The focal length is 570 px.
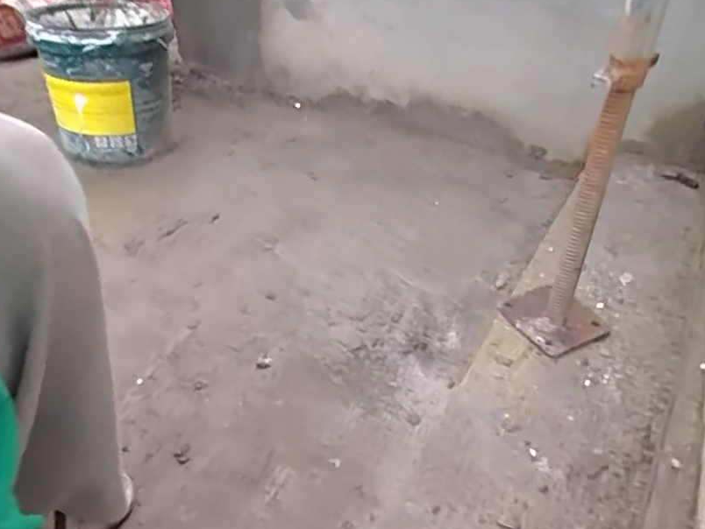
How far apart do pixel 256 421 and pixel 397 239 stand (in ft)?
1.72

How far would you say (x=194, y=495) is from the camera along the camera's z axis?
0.66 meters

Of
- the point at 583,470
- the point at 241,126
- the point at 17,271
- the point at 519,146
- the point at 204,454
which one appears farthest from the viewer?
the point at 241,126

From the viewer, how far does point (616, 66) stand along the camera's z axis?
606mm

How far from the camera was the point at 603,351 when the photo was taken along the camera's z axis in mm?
771

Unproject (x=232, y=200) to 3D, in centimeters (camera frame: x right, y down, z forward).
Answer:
(-27.3, -14.7, 128.9)

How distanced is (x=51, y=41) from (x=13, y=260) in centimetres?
104.1

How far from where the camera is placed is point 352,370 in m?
0.82

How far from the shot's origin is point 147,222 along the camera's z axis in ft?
3.79

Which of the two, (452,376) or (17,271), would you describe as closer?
(17,271)

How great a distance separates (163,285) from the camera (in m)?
0.96

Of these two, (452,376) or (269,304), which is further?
(269,304)

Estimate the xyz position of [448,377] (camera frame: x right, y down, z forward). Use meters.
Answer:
(0.137, 0.162, 0.824)

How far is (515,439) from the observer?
2.133 feet

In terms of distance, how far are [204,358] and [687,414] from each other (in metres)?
0.60

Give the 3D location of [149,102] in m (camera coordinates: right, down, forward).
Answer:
(-0.459, -0.366, 1.269)

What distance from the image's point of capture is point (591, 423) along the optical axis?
670 mm

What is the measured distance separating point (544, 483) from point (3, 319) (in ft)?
1.72

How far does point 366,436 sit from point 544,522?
0.784 ft

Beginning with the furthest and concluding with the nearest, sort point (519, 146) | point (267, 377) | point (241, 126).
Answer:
point (241, 126) > point (519, 146) > point (267, 377)

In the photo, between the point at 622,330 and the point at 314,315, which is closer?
the point at 622,330

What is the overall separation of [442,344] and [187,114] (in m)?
1.15

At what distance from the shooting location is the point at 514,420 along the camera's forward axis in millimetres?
663
